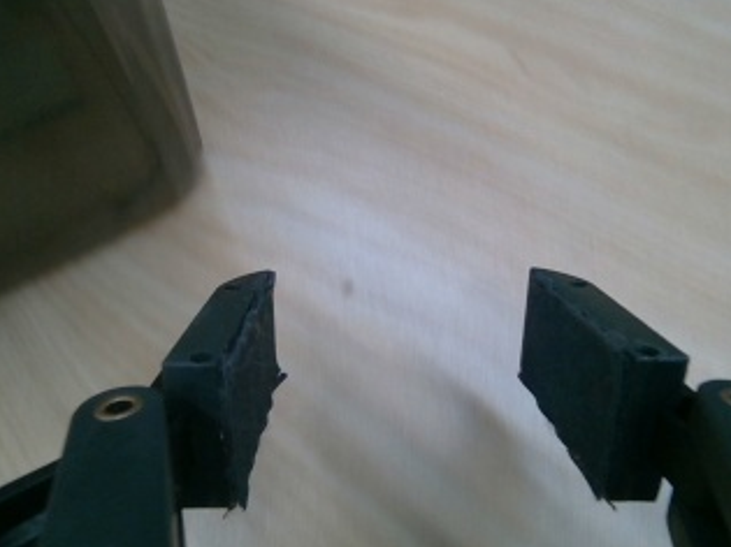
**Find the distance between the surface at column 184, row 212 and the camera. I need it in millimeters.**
Approximately 154 millimeters.

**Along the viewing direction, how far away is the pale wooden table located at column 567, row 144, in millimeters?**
161 millimeters from the camera.

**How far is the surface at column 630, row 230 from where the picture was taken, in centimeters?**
The camera is 14 centimeters from the surface at column 630, row 230.

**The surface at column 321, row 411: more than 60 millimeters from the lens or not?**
Yes.

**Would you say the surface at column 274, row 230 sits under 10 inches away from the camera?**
Yes.

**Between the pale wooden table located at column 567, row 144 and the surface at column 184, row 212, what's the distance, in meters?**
It's about 0.12 meters.

